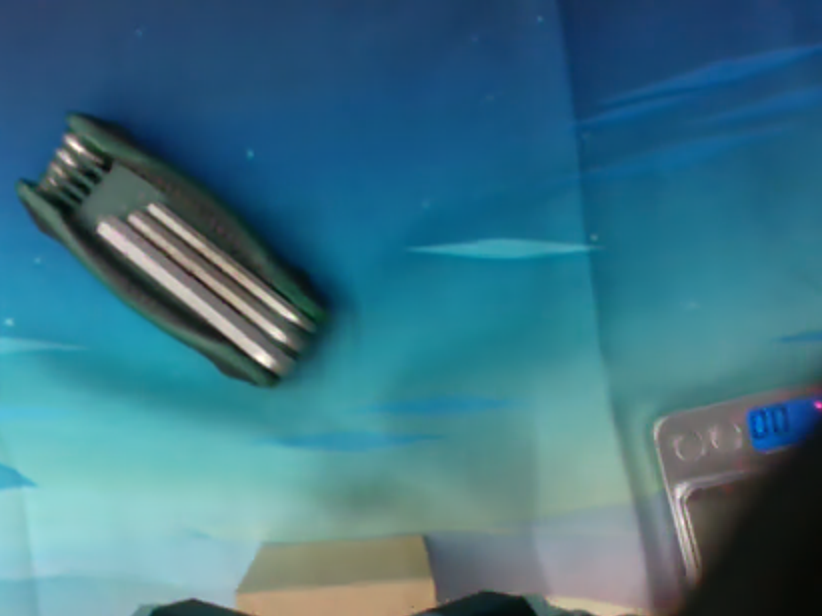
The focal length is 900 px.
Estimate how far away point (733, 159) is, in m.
0.31
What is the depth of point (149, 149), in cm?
32.0
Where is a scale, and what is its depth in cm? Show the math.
Location: (721, 441)
Edge pixels: (667, 416), (757, 485)
Apparent size = √((757 - 667)² + (485 - 416)²) = 113 px
True size ≈ 3.7 cm
Depth = focal length · true size / apparent size = 900 · 3.7 / 113 = 29.5 cm
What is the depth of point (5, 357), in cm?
32.2
